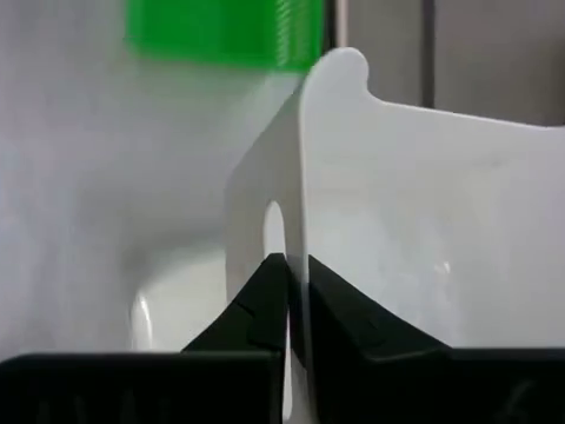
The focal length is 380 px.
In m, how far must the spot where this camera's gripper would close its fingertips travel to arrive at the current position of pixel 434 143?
0.141

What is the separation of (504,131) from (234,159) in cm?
21.7

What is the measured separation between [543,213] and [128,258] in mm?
300

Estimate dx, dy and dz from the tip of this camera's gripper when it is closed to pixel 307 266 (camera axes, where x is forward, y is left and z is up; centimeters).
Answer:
(-1.8, -0.1, 0.5)

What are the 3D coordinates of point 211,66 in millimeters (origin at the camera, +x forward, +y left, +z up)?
(336, 64, 129)

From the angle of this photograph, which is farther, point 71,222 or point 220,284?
point 220,284

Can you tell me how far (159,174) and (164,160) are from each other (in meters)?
0.013

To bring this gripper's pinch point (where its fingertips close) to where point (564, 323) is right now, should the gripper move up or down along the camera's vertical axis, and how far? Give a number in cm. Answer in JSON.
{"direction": "down", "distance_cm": 4.8}

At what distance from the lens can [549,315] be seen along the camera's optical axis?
0.239 meters

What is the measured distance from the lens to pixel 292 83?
37.6 cm

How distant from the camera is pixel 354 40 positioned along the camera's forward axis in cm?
42.8

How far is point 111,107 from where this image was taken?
29.9 cm

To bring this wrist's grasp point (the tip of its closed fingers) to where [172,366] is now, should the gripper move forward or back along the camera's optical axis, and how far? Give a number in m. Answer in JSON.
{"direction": "back", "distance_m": 0.076}

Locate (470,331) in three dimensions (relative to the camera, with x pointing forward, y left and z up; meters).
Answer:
(0.237, -0.114, -0.073)

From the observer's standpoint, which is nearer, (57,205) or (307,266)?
(307,266)

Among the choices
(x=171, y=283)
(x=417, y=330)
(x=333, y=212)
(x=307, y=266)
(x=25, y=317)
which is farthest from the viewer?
(x=171, y=283)

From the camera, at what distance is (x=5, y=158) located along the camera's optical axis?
0.267 m

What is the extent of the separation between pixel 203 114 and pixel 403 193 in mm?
194

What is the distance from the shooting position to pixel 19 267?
0.276m

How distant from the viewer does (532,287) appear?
0.799 ft

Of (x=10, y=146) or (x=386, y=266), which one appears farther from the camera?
(x=10, y=146)

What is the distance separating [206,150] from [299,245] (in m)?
0.261

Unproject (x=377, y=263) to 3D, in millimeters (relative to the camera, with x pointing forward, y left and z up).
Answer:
(218, -53, -29)

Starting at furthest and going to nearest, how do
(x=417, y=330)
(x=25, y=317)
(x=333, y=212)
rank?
(x=25, y=317) → (x=333, y=212) → (x=417, y=330)

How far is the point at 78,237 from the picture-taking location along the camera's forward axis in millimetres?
295

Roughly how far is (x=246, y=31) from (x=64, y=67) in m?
0.159

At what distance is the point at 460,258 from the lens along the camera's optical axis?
244mm
